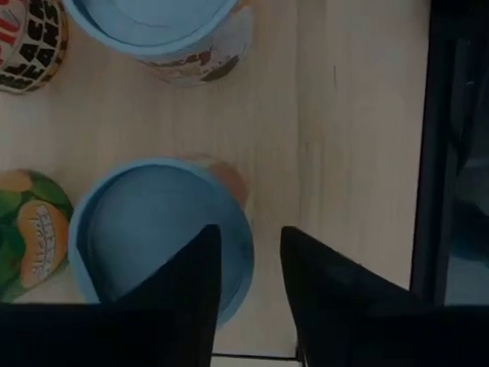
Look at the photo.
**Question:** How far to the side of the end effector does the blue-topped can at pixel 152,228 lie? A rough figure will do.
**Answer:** That's 4 centimetres to the left.

